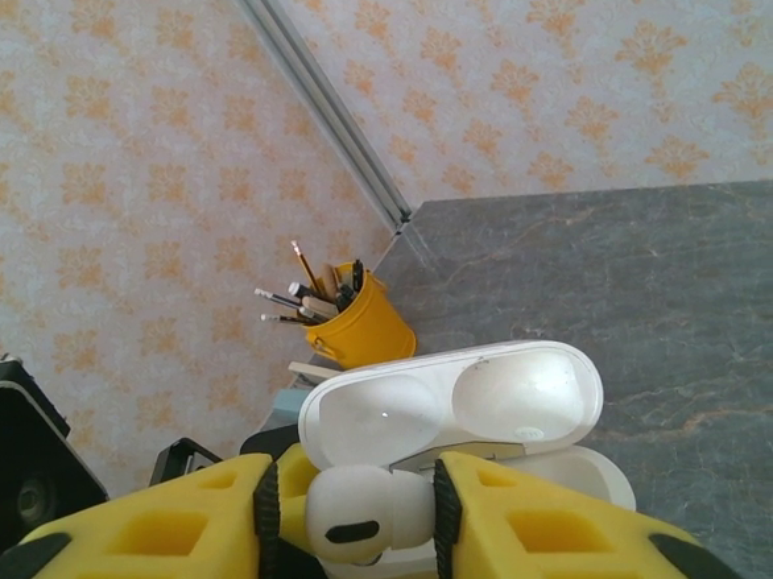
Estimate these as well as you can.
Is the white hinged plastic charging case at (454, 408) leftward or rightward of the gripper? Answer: Right.
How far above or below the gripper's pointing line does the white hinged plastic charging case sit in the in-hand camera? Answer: Up: 0.005 meters.
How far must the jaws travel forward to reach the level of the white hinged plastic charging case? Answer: Approx. 0.013 meters.
